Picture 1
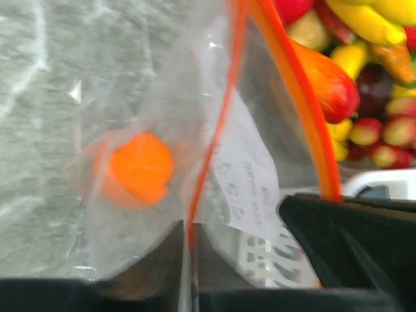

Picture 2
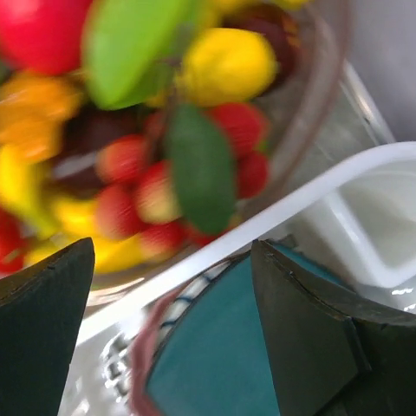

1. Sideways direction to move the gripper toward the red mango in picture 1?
right
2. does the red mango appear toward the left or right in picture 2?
left
